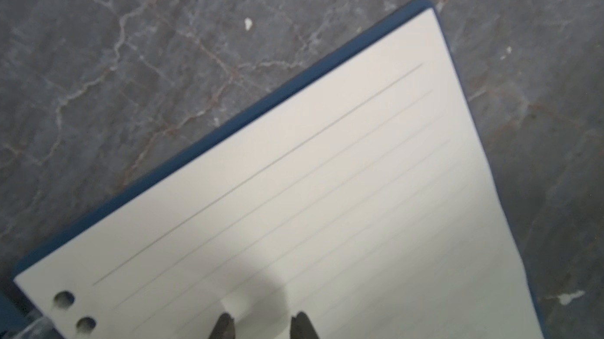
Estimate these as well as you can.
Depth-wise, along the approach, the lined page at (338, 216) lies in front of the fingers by 19 mm.
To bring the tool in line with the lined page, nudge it right.
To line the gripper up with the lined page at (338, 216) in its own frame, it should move 25 mm to the right and 25 mm up.
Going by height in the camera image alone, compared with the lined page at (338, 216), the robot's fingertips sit lower.
